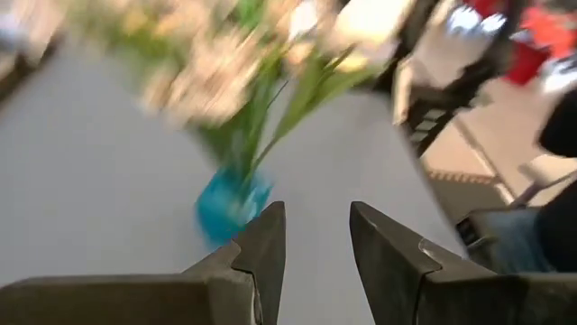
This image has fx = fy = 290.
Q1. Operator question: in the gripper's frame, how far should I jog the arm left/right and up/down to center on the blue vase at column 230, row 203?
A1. 75 millimeters left, 88 millimeters down

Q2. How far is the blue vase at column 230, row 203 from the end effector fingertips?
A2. Approx. 215 millimeters

